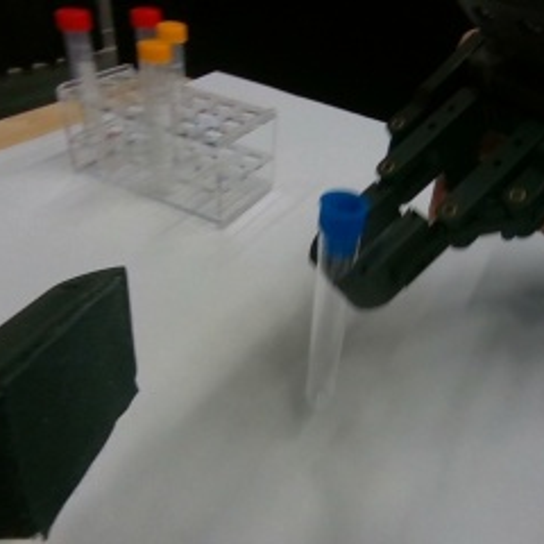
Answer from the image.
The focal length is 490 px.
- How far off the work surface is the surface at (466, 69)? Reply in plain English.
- Its height is 6.5 inches.
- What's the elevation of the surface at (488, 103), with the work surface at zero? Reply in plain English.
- Its height is 6.2 inches.
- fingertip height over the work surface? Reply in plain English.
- The tips are 5.7 inches up.
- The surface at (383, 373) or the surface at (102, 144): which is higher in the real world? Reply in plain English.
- The surface at (102, 144) is higher.
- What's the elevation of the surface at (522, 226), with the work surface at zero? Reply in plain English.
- It's 5.3 inches up.
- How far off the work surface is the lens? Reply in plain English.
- The camera is at 8.7 inches.
